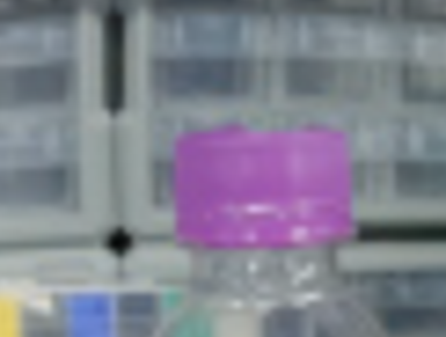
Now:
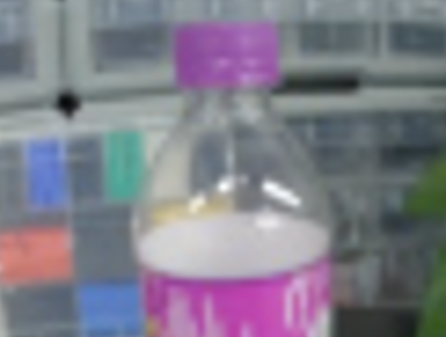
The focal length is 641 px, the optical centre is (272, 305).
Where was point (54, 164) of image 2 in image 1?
[102, 326]
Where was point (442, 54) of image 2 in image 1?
out of view
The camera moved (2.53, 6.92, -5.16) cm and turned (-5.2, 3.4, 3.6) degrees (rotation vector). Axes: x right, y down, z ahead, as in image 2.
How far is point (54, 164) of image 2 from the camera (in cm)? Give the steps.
Match in image 1: (102, 326)
Lens distortion: too large to triangulate
Depth by eye ≈ 34.5 cm
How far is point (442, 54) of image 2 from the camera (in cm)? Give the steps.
Match in image 1: out of view, so can't triangulate
Depth by eye ≈ 41.9 cm
